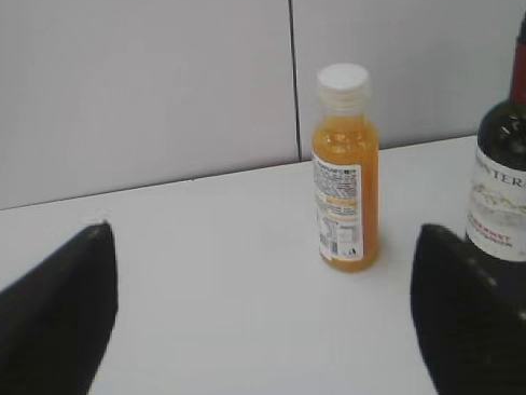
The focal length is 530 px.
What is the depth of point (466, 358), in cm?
9.3
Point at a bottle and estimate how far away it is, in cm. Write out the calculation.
Position in the image: (344, 139)
Opposite edges: (314, 167), (377, 167)
Size in the image = 377 − 314 = 63 px
Real size ≈ 5.0 cm
Depth = focal length × real size / size in the image = 530 × 5.0 / 63 = 42.1 cm
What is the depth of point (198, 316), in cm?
44.5
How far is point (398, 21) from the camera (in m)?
0.54
